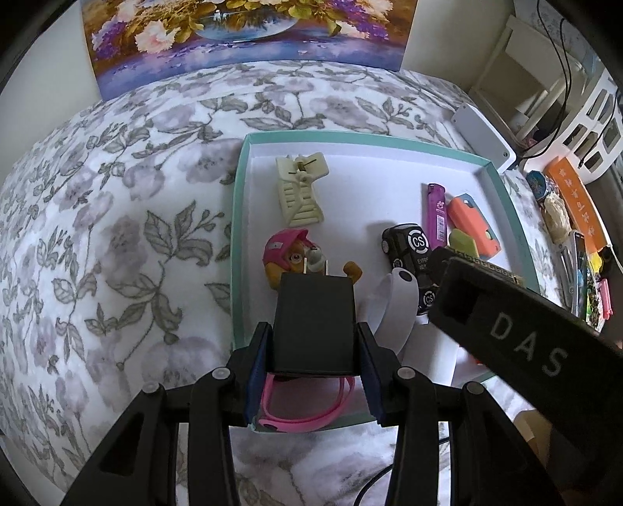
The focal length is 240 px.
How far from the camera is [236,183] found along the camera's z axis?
0.161 meters

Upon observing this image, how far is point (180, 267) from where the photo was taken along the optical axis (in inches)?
6.56

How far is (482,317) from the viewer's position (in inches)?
1.92

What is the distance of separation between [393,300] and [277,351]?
0.068 m

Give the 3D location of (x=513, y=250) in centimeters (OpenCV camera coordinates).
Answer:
(22.8, -1.9, 19.6)

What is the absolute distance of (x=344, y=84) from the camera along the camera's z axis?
0.843 feet

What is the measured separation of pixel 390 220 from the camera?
194 mm

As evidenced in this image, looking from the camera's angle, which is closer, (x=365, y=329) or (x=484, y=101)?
(x=365, y=329)

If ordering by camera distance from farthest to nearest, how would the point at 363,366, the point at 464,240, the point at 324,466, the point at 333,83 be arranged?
the point at 333,83 > the point at 464,240 > the point at 324,466 > the point at 363,366

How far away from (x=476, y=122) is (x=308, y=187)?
0.293 m

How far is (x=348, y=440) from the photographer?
0.453ft

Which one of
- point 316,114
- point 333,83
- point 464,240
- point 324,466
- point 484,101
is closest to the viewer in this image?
point 324,466

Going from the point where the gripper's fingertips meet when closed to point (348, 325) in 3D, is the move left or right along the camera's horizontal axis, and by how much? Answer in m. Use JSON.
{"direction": "right", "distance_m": 0.018}

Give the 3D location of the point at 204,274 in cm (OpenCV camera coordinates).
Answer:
(-8.0, 0.6, 16.7)

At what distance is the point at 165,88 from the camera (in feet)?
0.808

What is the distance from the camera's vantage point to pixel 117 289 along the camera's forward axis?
154mm

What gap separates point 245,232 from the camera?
177mm

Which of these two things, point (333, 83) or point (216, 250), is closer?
point (216, 250)

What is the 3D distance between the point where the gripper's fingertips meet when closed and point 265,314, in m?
0.043

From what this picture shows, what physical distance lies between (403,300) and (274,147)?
0.167 meters

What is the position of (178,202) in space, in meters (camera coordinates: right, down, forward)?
(-0.118, -0.058, 0.184)

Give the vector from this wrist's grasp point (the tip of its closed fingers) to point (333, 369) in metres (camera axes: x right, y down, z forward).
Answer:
(0.010, 0.008, -0.036)

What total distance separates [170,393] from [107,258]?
0.174 meters

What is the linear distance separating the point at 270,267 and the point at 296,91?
25.0 centimetres

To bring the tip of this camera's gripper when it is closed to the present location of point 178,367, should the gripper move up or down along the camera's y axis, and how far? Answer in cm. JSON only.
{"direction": "down", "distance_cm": 3.8}

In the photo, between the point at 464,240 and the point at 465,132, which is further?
the point at 465,132

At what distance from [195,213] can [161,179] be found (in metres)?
0.063
